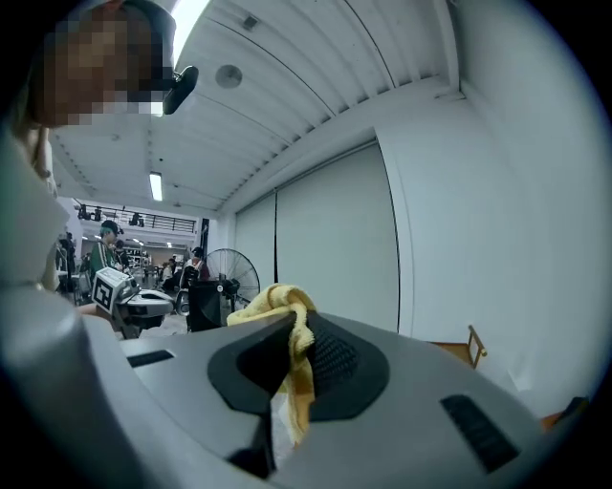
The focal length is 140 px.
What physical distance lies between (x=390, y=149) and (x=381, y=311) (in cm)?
152.4

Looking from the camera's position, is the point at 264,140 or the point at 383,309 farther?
the point at 264,140

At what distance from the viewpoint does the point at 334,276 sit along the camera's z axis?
1570mm

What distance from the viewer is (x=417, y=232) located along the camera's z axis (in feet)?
3.07

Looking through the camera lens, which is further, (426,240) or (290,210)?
(290,210)

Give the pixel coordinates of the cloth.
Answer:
[298, 340]

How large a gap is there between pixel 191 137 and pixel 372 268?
2.79 m

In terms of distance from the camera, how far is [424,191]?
913 mm

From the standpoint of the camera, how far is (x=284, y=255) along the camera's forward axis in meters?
2.16

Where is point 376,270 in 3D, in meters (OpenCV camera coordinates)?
(0.652, 0.281, 1.276)

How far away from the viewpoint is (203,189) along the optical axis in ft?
9.01

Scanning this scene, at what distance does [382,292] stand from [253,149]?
8.224ft

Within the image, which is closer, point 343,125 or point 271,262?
point 343,125

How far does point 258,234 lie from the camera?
2.70m

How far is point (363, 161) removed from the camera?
145.6cm

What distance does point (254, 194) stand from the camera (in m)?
2.67

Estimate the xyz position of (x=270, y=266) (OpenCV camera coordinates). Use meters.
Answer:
(-0.636, 0.436, 2.368)

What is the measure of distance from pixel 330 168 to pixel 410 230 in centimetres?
128.0
